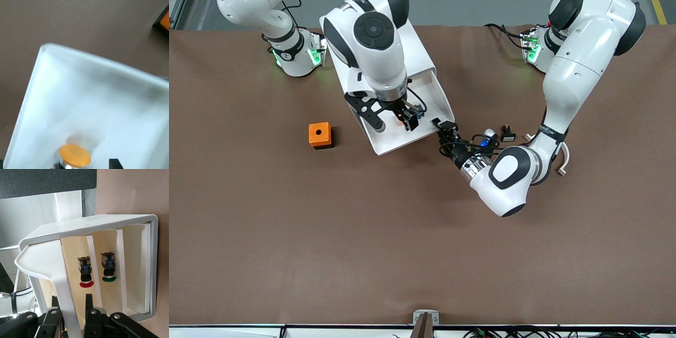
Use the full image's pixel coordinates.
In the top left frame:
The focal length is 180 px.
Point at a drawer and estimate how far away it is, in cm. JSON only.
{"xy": [58, 101], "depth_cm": 21.4}
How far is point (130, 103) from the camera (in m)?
0.220
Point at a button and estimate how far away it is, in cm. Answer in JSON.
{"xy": [73, 157], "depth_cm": 19.5}
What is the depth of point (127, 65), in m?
0.426
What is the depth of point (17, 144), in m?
0.219
